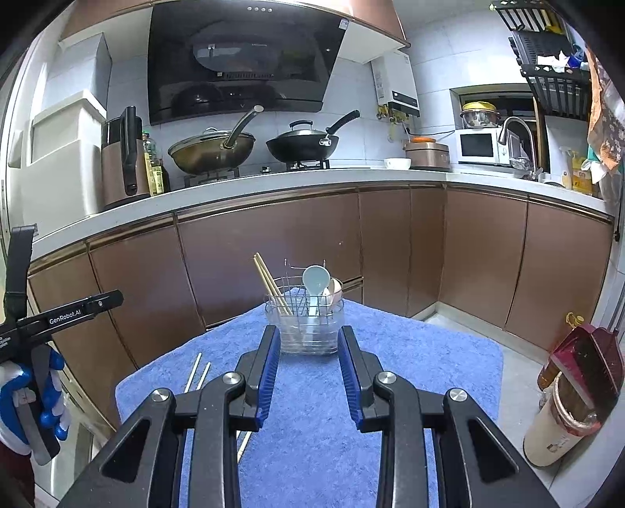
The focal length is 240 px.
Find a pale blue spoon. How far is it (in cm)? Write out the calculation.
Position in the image: (316, 280)
Edge pixels: (316, 265), (316, 315)
Apparent size = 315 - 265 = 50 px
Real size: about 8.8 cm
Distance from the camera = focal length * real size / apparent size = 240 * 8.8 / 50 = 42.2 cm
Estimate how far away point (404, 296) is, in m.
1.052
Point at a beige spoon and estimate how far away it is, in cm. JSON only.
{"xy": [335, 291], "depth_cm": 40.5}
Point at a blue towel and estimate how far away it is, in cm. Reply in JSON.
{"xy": [410, 351], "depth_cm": 41.3}
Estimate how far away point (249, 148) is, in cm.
77.4
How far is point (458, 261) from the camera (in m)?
1.065
